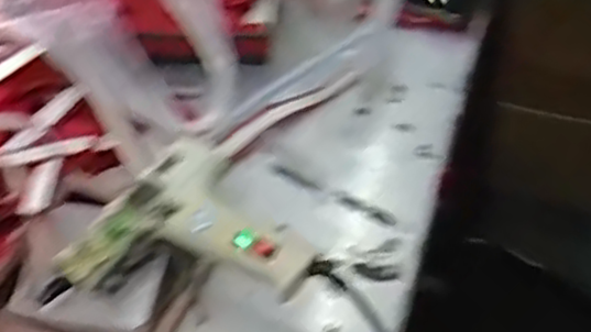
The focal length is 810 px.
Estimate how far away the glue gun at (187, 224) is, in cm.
45.6
